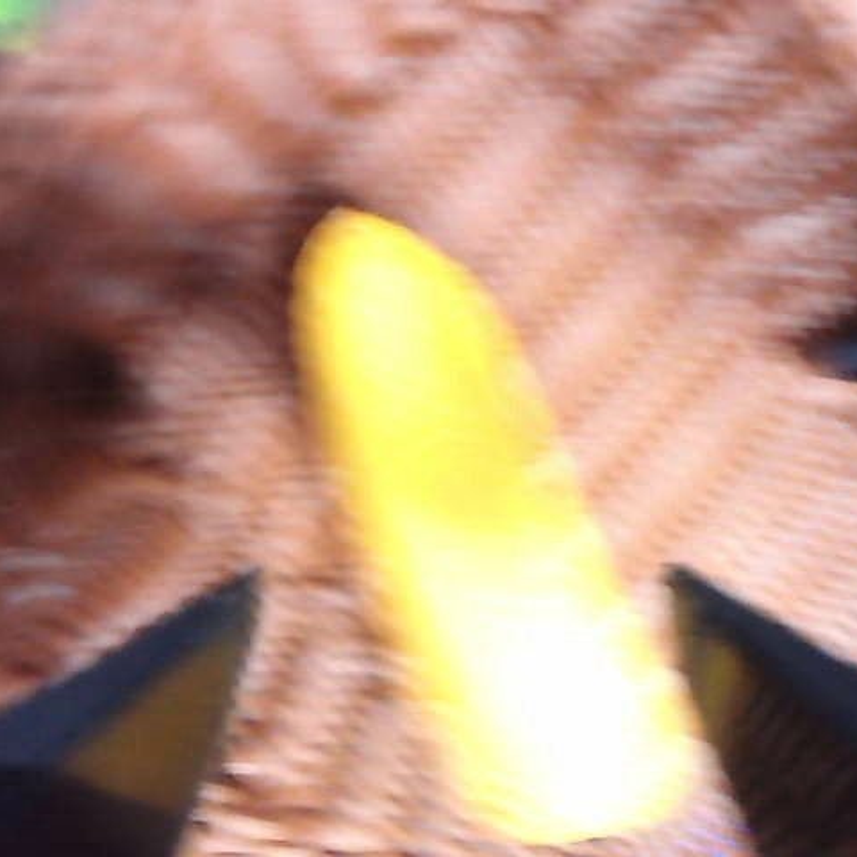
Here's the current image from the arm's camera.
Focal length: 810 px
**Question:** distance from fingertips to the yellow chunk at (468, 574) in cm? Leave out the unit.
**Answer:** 4.2

